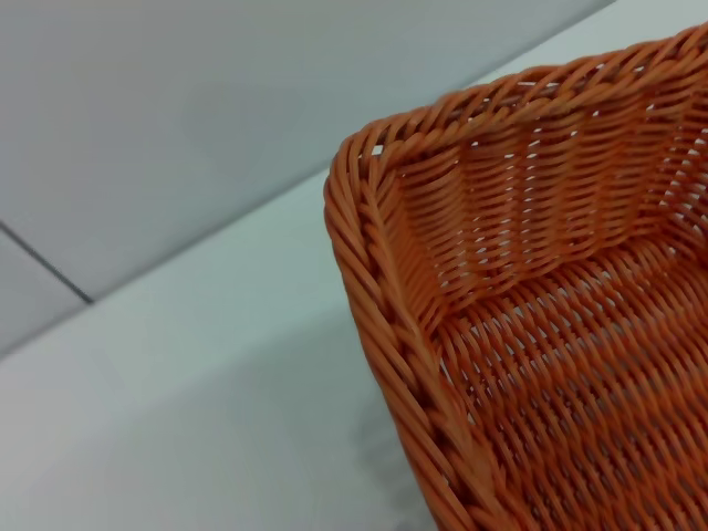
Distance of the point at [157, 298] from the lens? 41.4 cm
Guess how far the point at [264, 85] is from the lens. 38.0 cm
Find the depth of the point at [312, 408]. 35.4 cm
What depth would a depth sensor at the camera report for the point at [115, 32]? 31.6 cm
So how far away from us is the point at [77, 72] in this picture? 32.1 cm
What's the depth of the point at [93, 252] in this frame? 40.6 cm
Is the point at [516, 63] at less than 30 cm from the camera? no
